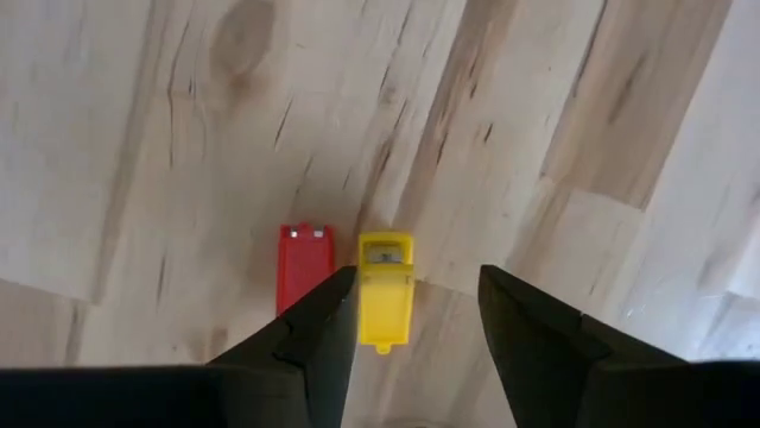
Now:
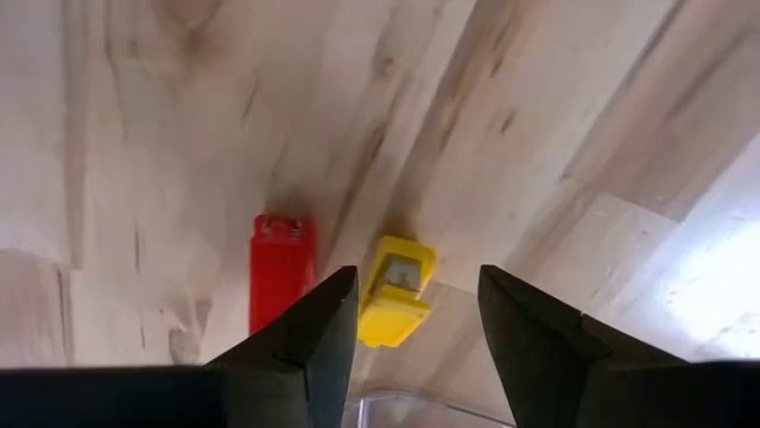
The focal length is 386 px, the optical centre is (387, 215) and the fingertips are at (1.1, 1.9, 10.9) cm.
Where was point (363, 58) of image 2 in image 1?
[373, 91]
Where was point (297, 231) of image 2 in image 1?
[321, 233]
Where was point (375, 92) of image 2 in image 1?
[382, 116]
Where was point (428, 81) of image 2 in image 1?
[422, 106]
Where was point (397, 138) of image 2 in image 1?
[401, 153]
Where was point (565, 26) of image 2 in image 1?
[518, 58]
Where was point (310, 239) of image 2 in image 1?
[331, 243]
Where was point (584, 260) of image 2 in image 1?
[575, 255]
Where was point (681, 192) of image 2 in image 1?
[638, 181]
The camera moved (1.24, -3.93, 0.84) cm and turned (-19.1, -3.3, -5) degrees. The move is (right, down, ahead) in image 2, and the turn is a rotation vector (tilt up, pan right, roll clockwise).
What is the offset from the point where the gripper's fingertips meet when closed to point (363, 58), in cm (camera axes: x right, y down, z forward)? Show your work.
Match in image 1: (373, 91)
Lens distortion: small
Corrected for the turn = (373, 91) rotated by (19.1, 3.3, 5) degrees = (414, -75)
Disparity in y = -75 - 58 = -133 px
Pixels from centre = -75 - 215 = -290 px
Depth = (focal length × move down - pixels from centre × move ahead) / disparity = (386 × (-3.93) - (-290) × 0.84) / (-133) = (-1516.98 - (-243.6)) / (-133) = -1273.38 / (-133) = 9.6 cm
Right of the camera = (x - centre x) × depth / focal length = (363 - 387) × 9.6 / 386 = -0.6 cm
Down from the camera = (y - centre y) × depth / focal length = (58 - 215) × 9.6 / 386 = -3.9 cm
Offset = (right, down, depth) - fingertips = (-0.6, -3.9, 9.6) - (1.1, 1.9, 10.9) = (-1.7, -5.8, -1.3) cm
Is that point where the fingertips would close? no
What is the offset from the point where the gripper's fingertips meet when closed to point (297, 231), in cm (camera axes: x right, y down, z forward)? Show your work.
Match in image 1: (321, 233)
Lens distortion: small
Corrected for the turn = (321, 233) rotated by (19.1, 3.3, 5) degrees = (346, 97)
Disparity in y = 97 - 231 = -134 px
Pixels from centre = 97 - 215 = -118 px
Depth = (focal length × move down - pixels from centre × move ahead) / disparity = (386 × (-3.93) - (-118) × 0.84) / (-134) = (-1516.98 - (-99.12)) / (-134) = -1417.86 / (-134) = 10.6 cm
Right of the camera = (x - centre x) × depth / focal length = (297 - 387) × 10.6 / 386 = -2.5 cm
Down from the camera = (y - centre y) × depth / focal length = (231 - 215) × 10.6 / 386 = 0.4 cm
Offset = (right, down, depth) - fingertips = (-2.5, 0.4, 10.6) - (1.1, 1.9, 10.9) = (-3.6, -1.5, -0.3) cm
Is that point where the fingertips would close? maybe
